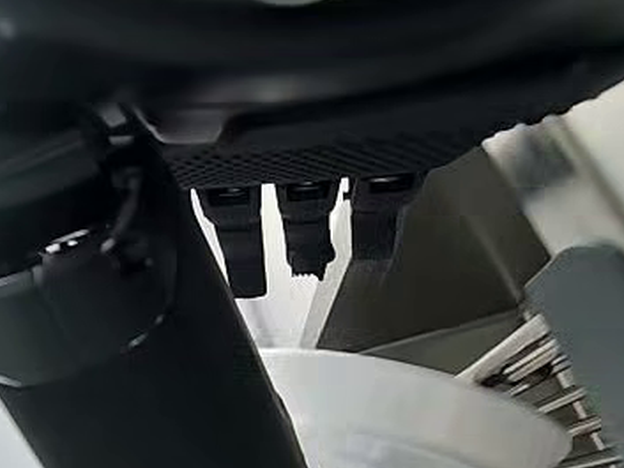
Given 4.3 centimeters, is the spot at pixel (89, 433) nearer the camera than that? No.
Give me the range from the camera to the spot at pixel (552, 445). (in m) 0.235 meters.
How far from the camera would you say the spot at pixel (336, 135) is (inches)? 2.5 inches.
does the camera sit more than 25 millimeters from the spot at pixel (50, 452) Yes.
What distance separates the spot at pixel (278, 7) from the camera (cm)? 4.7 centimeters.
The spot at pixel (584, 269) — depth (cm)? 15.3 centimeters.
